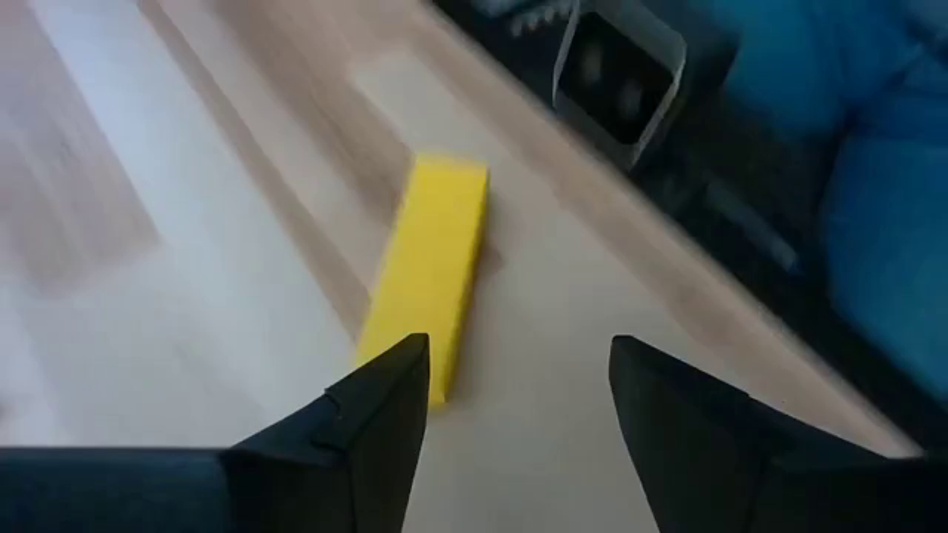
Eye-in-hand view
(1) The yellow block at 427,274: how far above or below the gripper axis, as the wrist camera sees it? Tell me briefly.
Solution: It's 6 mm up.
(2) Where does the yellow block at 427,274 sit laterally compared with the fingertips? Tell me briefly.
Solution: It comes to 25 mm to the left.
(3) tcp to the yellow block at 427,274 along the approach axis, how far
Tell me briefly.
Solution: 36 mm.
